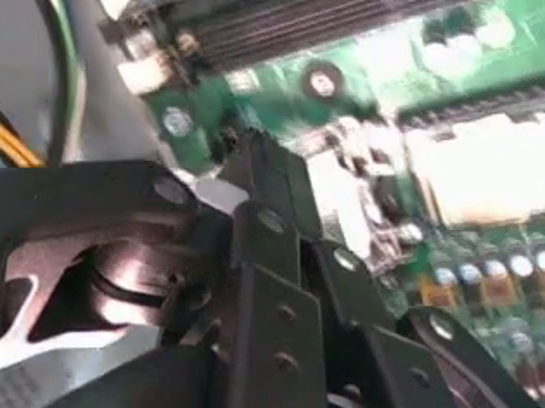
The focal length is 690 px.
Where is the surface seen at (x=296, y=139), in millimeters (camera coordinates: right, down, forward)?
(7, -19, 202)

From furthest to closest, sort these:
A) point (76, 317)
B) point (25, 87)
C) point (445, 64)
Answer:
point (25, 87), point (445, 64), point (76, 317)

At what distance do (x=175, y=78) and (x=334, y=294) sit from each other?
0.086m

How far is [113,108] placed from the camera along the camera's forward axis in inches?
8.36

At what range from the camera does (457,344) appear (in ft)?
0.398

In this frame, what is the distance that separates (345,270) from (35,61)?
0.129 metres

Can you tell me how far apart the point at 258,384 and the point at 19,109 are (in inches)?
6.58

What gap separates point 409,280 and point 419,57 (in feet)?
0.260

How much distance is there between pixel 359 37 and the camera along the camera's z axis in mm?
181

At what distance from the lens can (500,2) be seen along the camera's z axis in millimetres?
174

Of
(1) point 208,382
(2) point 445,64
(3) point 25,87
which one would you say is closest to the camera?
(1) point 208,382

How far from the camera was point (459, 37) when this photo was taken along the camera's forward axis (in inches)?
6.92

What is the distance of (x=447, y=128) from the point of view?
192mm

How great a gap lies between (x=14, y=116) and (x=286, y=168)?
0.350 ft

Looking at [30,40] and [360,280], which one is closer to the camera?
[360,280]

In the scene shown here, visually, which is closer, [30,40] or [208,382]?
[208,382]

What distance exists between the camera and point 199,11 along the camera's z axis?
17.6cm

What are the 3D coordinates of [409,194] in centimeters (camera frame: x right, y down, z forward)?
(4.0, -0.3, 20.8)

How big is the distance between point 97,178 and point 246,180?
0.041 meters

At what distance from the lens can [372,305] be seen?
0.396 ft

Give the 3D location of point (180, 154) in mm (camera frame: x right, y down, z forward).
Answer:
(-28, -15, 209)

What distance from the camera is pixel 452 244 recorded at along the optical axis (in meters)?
0.219

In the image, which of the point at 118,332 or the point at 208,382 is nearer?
the point at 208,382
